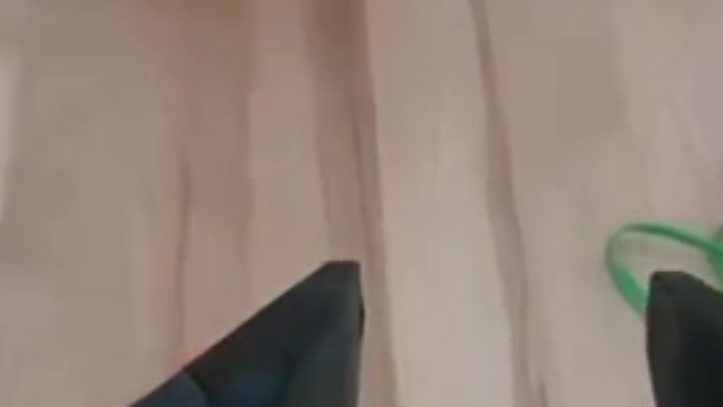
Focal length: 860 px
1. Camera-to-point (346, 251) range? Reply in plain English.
The distance from the camera to point (346, 251) is 30.3 centimetres.
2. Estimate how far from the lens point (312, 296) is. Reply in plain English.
Along the camera's viewing axis, point (312, 296) is 9.4 centimetres out.
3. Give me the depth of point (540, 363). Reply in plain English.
Measured from the camera, point (540, 363) is 28.0 centimetres away.
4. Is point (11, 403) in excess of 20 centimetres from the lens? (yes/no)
Yes.
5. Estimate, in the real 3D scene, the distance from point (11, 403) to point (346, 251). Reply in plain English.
The direct distance between point (11, 403) and point (346, 251) works out to 12.0 centimetres.
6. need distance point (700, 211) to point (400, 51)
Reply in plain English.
The actual distance between point (700, 211) and point (400, 51) is close to 12.6 centimetres.
